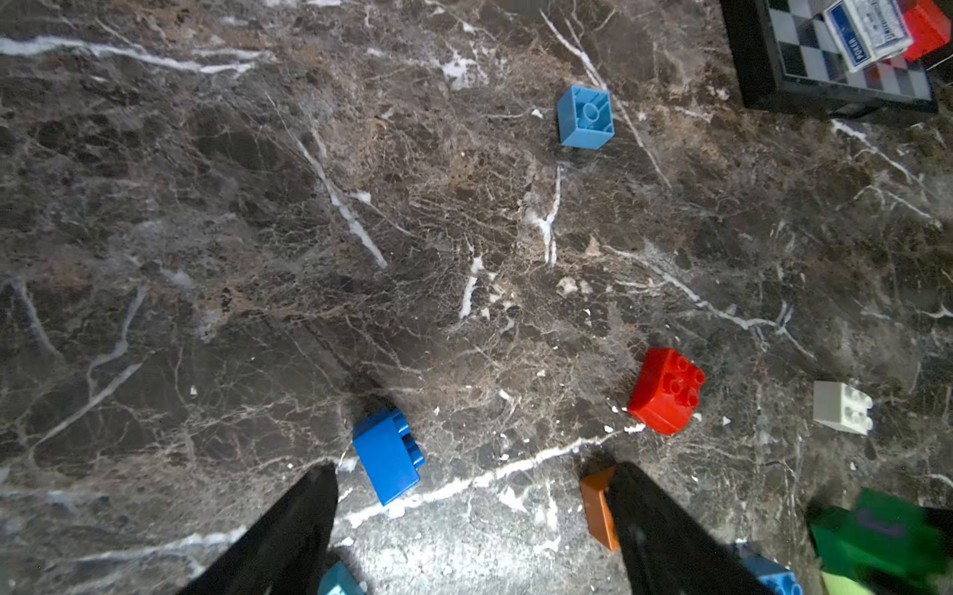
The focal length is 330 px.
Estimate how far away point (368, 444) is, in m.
0.152
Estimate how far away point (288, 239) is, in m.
0.184
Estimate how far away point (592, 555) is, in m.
0.207
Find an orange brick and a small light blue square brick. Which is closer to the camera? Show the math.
Orange brick: pixel (593, 486), depth: about 20.3 cm
Small light blue square brick: pixel (583, 108), depth: about 23.3 cm
Depths: 20.3 < 23.3
Answer: orange brick
